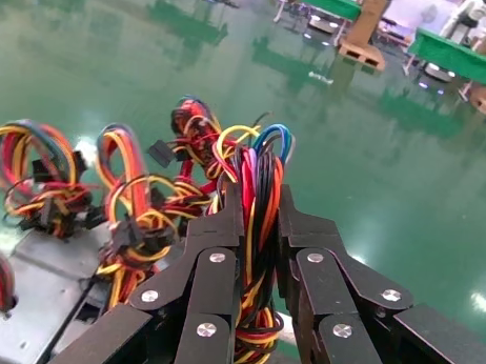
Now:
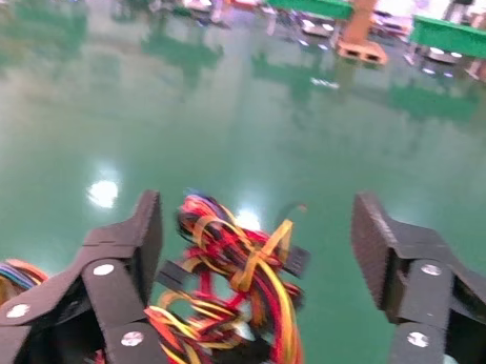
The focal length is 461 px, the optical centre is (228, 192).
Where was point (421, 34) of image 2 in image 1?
[421, 47]
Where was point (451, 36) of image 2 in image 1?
[450, 55]
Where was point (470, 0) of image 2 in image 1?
[474, 23]
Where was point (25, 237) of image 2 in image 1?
hidden
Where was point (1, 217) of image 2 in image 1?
out of view
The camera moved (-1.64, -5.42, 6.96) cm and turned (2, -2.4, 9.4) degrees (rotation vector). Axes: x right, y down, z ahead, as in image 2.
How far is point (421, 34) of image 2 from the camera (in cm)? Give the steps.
In image 1: (421, 47)
Lens distortion: small
Without the rotation = (421, 47) rotated by (-2, 2.4, -9.4) degrees = (416, 31)
Disparity in x = 416 - 421 = -5 px, too small to triangulate
Depth by eye ≈ 479.2 cm
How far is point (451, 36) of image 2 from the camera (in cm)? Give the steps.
In image 1: (450, 55)
Lens distortion: small
Without the rotation = (450, 55) rotated by (-2, 2.4, -9.4) degrees = (447, 34)
Disparity in x = 447 - 451 = -4 px, too small to triangulate
Depth by eye ≈ 473.7 cm
